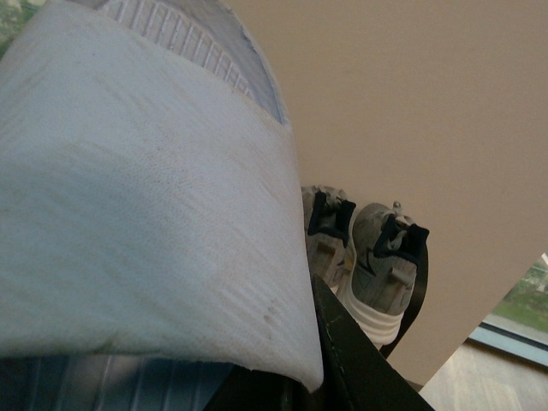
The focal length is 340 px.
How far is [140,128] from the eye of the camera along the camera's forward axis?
2.55 inches

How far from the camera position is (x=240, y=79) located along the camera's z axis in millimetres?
96

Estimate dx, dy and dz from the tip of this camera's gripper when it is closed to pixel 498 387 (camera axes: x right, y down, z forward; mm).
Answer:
(569, 435, 767)

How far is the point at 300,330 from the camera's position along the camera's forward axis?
6.8cm

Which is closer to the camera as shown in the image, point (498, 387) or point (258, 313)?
point (258, 313)

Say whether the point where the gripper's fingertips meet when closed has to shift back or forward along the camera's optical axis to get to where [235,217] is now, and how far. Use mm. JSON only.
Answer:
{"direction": "back", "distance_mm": 34}

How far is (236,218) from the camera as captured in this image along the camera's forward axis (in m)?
0.066

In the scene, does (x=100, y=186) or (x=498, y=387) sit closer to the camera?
(x=100, y=186)

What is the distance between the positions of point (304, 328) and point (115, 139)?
5.2 cm

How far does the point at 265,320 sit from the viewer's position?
0.212 feet

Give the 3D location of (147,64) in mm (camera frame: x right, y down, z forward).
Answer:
(-27, -31, 72)

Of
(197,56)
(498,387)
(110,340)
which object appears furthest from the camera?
(498,387)

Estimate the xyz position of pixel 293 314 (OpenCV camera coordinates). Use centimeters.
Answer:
(0.4, 2.2, 7.3)

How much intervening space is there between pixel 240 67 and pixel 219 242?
5.9 cm

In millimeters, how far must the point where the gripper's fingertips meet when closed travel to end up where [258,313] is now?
39

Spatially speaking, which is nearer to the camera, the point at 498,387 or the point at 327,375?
the point at 327,375

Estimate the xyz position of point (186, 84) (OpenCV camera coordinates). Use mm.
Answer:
(-19, -27, 74)

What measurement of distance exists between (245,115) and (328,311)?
5.0 cm

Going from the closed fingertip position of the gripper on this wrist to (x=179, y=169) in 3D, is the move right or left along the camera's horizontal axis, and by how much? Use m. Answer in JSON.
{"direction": "left", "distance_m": 0.026}

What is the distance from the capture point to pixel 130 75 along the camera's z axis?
2.73 inches

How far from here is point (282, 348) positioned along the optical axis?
67 mm

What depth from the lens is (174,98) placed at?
0.232 feet

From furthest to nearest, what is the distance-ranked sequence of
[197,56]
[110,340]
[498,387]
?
1. [498,387]
2. [197,56]
3. [110,340]

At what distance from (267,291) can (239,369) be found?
1.5 centimetres

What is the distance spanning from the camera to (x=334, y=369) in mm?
64
